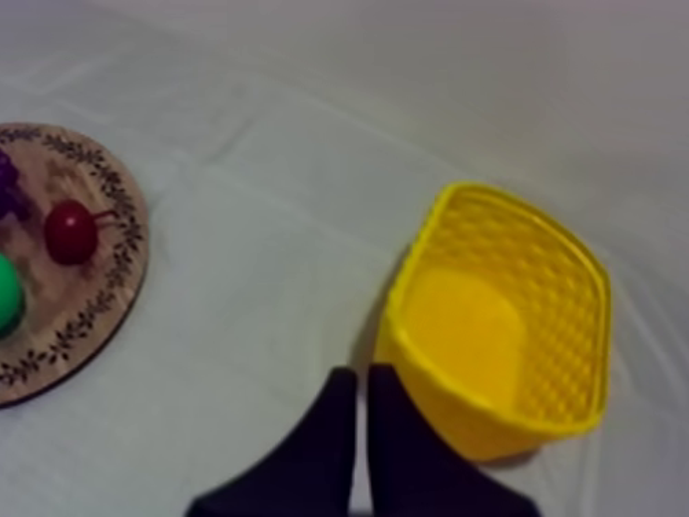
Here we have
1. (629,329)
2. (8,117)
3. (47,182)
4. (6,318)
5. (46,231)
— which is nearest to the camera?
(6,318)

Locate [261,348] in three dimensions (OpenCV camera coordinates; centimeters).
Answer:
(-6.5, 7.1, 41.5)

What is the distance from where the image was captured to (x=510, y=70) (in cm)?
55.4

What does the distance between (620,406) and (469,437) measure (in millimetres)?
242

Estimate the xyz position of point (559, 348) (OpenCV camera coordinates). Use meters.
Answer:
(0.192, 0.081, 0.448)

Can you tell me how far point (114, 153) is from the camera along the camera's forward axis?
1.609 ft

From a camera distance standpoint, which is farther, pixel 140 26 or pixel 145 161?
pixel 140 26

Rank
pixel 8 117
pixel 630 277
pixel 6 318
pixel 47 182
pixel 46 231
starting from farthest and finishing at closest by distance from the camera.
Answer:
pixel 630 277 → pixel 8 117 → pixel 47 182 → pixel 46 231 → pixel 6 318

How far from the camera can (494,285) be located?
0.517 m

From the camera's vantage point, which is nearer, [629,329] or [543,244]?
[543,244]

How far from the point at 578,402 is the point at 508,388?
0.275 ft

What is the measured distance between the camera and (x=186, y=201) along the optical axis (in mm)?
481

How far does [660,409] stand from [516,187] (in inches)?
12.57

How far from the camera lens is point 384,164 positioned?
0.595 m

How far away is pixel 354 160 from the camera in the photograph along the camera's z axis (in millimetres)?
584

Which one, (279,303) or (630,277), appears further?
(630,277)

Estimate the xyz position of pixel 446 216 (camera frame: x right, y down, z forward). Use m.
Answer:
(0.090, -0.037, 0.466)

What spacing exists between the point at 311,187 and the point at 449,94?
204 mm

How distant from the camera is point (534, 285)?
0.496 metres

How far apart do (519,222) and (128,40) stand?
522 mm

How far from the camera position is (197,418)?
36.3cm

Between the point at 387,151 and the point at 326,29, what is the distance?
0.165 meters

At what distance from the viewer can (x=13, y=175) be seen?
1.304 feet
